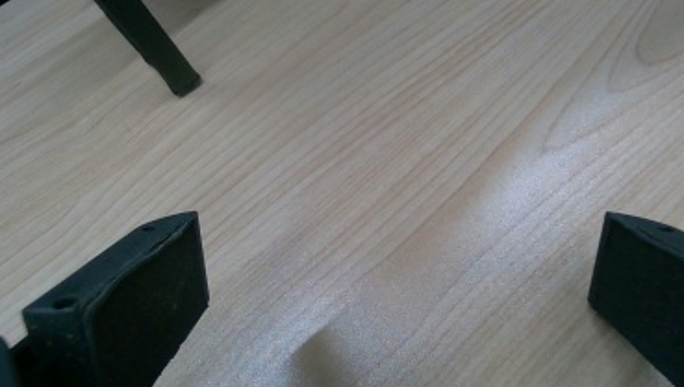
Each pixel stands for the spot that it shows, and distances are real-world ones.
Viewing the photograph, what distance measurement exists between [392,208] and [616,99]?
0.103m

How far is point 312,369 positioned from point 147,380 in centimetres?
7.4

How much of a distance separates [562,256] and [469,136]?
6.5 cm

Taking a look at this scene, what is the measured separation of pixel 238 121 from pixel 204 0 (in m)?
0.162

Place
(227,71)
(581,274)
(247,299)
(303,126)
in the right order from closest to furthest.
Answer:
1. (581,274)
2. (247,299)
3. (303,126)
4. (227,71)

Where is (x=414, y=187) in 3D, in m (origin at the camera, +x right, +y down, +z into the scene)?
(0.030, -0.002, 0.168)

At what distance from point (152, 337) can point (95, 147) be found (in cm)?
22.7

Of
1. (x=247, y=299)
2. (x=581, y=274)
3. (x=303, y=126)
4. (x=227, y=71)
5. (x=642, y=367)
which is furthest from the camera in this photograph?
(x=227, y=71)

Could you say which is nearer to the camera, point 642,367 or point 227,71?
point 642,367

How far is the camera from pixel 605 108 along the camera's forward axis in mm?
162

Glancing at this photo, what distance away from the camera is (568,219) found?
141mm

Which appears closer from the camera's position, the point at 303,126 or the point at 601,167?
the point at 601,167

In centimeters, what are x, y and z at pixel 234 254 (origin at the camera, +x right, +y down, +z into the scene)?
(-4.7, 2.7, 17.6)

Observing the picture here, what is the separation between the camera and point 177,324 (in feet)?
0.269

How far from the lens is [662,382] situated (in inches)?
3.48

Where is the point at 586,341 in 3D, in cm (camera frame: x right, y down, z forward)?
(7.3, 4.4, 11.5)

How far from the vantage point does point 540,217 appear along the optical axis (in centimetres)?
14.4

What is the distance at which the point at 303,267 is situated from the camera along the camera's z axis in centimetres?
16.2

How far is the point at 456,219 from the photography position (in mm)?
154

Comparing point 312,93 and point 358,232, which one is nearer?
point 358,232

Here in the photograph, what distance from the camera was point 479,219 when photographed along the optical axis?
0.496ft

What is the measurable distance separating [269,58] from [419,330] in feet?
0.632

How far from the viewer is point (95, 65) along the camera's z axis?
32.4 cm
